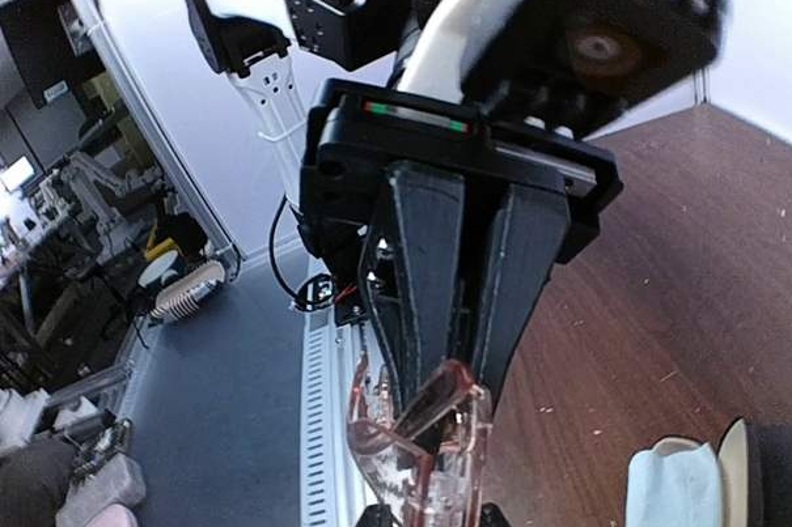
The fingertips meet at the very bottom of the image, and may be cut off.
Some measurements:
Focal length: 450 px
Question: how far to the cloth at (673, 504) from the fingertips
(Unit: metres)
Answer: 0.268m

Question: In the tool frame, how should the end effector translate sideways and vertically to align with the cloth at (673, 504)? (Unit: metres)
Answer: right by 0.179m, down by 0.165m

